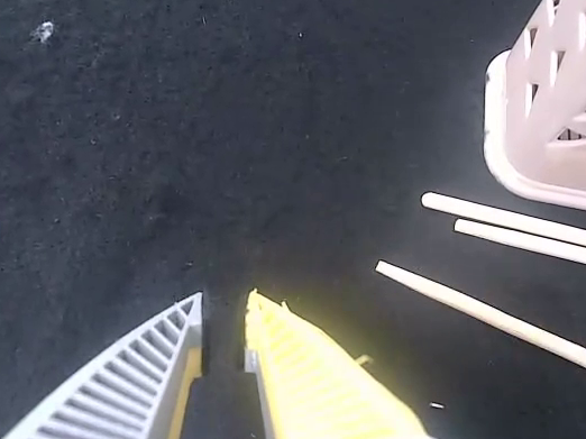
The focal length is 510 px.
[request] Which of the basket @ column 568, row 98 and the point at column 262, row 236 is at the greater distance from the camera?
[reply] The point at column 262, row 236.
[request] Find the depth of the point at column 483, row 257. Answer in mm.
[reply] 190 mm.
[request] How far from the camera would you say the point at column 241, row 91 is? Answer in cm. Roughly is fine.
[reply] 21 cm.
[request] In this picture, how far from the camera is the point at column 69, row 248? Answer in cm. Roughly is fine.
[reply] 18 cm.
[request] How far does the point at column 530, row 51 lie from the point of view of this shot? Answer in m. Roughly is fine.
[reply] 0.19 m.
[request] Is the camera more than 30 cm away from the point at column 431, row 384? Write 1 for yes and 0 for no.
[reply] 0
